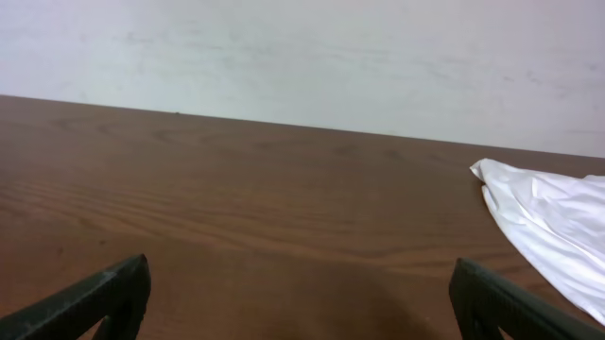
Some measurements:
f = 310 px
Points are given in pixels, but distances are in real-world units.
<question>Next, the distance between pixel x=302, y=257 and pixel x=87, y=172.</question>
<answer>Just about 13.3 inches.</answer>
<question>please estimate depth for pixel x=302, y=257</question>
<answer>It's 12.7 inches away.</answer>
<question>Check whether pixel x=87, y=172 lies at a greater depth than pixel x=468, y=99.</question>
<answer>No</answer>
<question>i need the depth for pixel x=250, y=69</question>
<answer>About 22.8 inches.</answer>
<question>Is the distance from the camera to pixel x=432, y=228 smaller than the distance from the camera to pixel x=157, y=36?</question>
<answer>Yes</answer>
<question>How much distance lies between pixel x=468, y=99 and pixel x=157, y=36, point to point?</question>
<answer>Roughly 23.1 inches in a straight line.</answer>
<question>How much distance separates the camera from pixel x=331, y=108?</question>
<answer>I'd estimate 23.3 inches.</answer>
